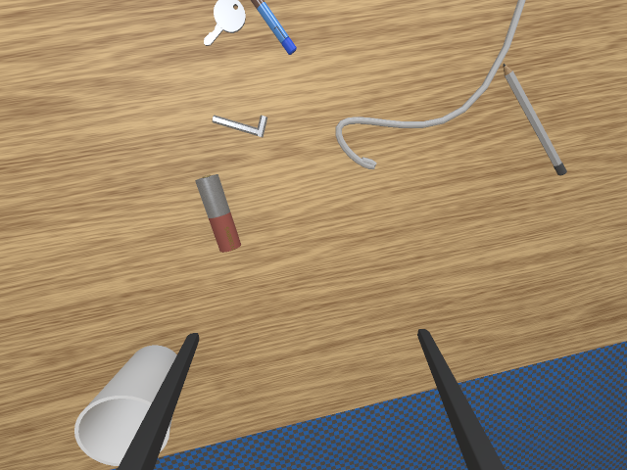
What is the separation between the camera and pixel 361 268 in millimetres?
351

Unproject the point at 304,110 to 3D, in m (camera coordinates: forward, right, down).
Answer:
(0.299, -0.009, -0.115)

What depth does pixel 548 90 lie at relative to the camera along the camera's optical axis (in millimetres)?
326

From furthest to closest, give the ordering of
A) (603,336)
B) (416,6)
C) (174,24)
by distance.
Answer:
(603,336), (416,6), (174,24)

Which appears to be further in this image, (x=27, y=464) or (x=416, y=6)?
(x=27, y=464)

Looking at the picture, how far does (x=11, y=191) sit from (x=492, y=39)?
17.94 inches

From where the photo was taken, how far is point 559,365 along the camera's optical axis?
155.6cm

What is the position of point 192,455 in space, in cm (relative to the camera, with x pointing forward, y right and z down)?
(140.6, -52.2, 95.3)

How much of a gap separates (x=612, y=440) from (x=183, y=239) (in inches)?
98.84

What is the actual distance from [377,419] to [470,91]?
154.1cm

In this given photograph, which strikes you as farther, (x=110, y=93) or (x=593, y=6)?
(x=593, y=6)

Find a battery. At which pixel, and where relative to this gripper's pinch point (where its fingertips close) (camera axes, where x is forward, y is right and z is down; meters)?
(218, 212), offset (0.154, -0.083, -0.062)

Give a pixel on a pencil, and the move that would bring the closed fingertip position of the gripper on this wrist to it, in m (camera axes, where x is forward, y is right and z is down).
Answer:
[534, 120], offset (0.185, 0.222, -0.156)

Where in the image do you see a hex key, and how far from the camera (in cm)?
(241, 125), 29.0 cm

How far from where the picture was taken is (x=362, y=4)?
0.927 ft

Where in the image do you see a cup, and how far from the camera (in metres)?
[122, 416], 0.310 metres

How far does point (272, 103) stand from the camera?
0.965 feet

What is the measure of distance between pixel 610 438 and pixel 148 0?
2614 mm

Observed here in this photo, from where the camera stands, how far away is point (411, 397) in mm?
1484

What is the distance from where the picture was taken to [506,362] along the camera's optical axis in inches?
16.33

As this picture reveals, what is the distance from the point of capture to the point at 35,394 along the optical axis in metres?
0.34
